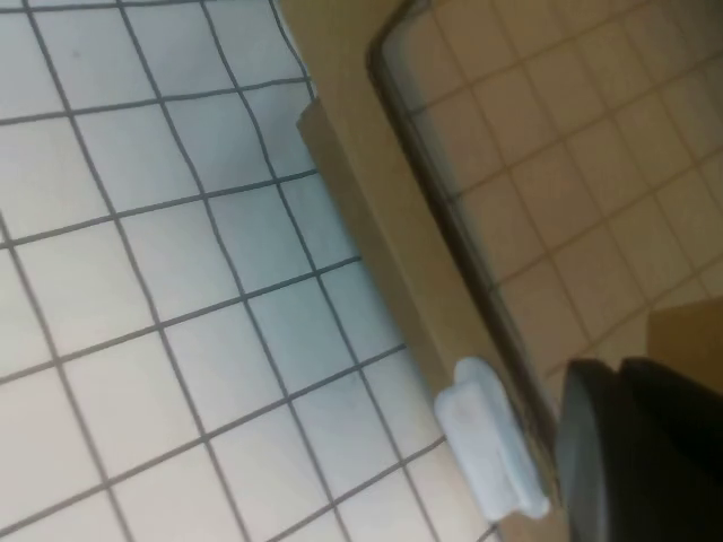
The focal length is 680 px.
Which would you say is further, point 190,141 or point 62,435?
point 190,141

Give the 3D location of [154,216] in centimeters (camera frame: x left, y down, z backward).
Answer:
(8.7, -2.7, -30.0)

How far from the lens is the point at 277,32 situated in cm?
37.1

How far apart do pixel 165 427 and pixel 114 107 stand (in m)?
0.144

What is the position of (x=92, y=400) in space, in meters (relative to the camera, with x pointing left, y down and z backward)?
(0.099, 0.047, -0.263)

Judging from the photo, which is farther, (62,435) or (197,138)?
(197,138)

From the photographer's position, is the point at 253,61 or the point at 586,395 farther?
the point at 253,61

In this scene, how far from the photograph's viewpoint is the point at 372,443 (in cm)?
31.7

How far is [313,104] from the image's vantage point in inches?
12.55

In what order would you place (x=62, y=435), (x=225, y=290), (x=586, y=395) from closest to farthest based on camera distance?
(x=586, y=395) → (x=62, y=435) → (x=225, y=290)

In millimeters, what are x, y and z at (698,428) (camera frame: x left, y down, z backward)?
(-42, 18, -84)

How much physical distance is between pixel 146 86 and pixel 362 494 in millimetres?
211

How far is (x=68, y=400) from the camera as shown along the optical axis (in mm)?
259

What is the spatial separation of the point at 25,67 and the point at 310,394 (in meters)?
0.187

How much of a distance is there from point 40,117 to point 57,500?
0.509ft

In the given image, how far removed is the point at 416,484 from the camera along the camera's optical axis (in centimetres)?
32.1

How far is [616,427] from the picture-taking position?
8.1cm

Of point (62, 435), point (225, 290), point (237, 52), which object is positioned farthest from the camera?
point (237, 52)

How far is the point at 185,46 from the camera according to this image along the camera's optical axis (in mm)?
337

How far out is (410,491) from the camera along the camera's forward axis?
1.046 feet

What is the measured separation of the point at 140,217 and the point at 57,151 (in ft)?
0.139

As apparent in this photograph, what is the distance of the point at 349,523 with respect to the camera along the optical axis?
0.299 metres

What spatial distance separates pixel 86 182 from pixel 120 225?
0.074ft
